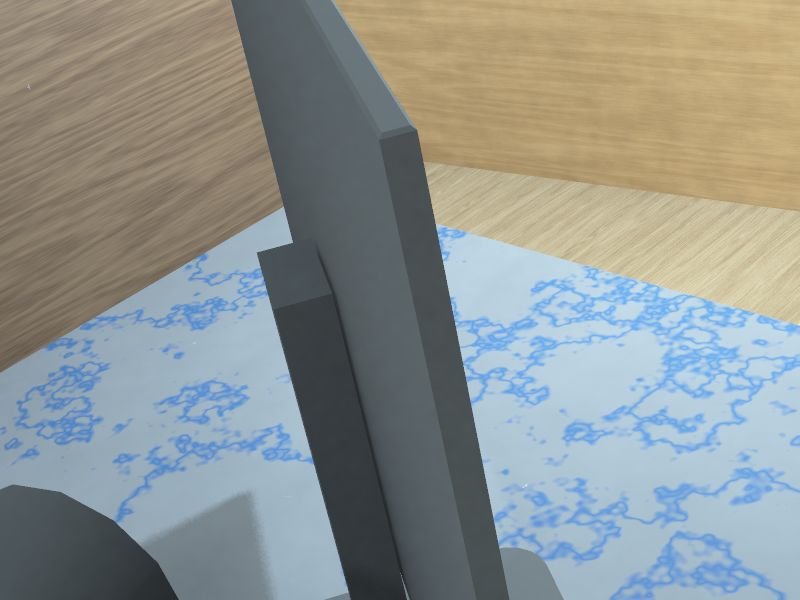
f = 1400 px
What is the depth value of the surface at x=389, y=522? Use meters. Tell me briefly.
The depth is 0.656 metres.
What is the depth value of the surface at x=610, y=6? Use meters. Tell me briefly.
The depth is 2.683 metres.
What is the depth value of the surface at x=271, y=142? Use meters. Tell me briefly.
The depth is 0.804 metres.
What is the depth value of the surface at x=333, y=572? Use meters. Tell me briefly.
The depth is 0.858 metres.
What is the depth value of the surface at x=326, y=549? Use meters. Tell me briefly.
The depth is 0.878 metres.
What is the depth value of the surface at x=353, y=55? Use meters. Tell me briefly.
The depth is 0.324 metres.
